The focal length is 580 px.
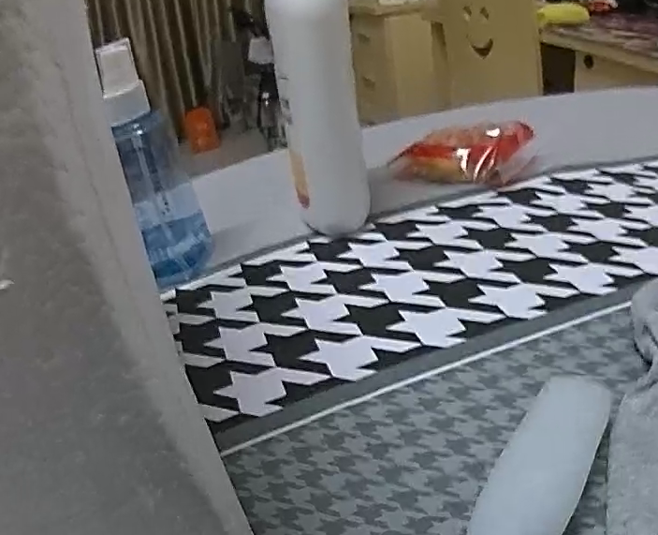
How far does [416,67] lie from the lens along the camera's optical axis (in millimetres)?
1643

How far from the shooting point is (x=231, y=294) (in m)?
0.265

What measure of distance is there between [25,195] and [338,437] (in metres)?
0.131

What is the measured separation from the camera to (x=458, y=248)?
259 mm

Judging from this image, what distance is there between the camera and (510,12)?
3.068 ft

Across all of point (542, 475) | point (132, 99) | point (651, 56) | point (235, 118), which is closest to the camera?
point (542, 475)

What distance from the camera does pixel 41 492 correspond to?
85 millimetres

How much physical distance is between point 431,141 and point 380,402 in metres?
0.197

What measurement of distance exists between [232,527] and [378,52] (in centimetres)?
174.8

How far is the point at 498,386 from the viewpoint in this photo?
0.585ft

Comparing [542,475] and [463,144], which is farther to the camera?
[463,144]

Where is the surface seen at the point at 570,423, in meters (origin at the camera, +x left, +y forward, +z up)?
(-0.062, 0.136, -0.040)

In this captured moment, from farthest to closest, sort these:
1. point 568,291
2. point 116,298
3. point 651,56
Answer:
point 651,56
point 568,291
point 116,298

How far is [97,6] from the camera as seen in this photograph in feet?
9.731

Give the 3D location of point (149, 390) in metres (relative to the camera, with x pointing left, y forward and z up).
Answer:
(0.030, 0.090, -0.018)

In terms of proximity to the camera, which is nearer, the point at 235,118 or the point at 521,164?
the point at 521,164

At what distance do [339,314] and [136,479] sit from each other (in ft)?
0.476

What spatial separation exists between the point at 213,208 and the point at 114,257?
279 mm

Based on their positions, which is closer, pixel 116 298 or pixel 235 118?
pixel 116 298

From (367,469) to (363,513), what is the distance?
0.015m

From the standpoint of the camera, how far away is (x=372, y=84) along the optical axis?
1850mm

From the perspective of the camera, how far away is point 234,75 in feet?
10.290

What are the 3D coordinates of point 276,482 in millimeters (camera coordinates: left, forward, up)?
(17, 164, -63)
